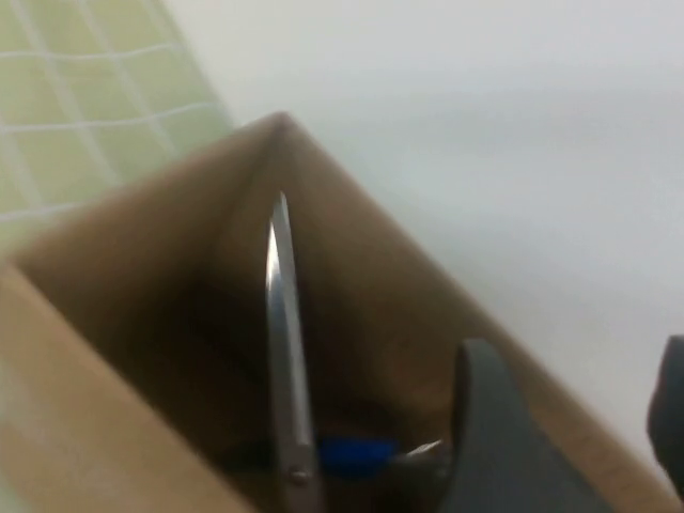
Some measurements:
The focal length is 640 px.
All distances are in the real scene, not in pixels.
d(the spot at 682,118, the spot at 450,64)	4.7 inches
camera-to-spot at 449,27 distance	14.3 inches
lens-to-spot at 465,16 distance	14.2 inches
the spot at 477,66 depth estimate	13.8 inches
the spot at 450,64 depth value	14.0 inches
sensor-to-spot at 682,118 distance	12.2 inches
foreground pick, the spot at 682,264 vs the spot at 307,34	the spot at 682,264
